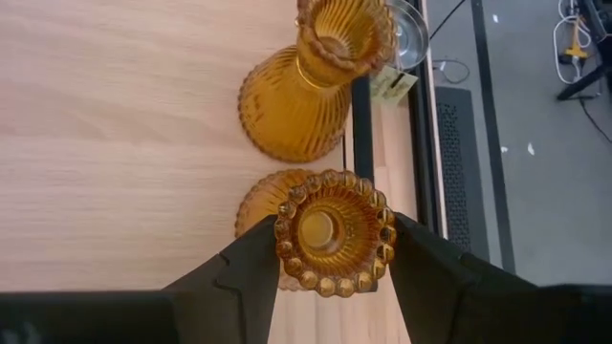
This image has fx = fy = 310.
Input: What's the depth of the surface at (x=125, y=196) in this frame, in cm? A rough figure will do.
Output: 17 cm
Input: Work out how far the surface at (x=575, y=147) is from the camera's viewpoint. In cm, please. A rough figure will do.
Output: 164 cm
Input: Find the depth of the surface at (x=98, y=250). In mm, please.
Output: 158 mm
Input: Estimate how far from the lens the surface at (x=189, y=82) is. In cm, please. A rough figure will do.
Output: 18 cm
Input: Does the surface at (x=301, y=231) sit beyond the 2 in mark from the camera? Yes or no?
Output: yes
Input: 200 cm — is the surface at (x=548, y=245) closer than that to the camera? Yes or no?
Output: yes
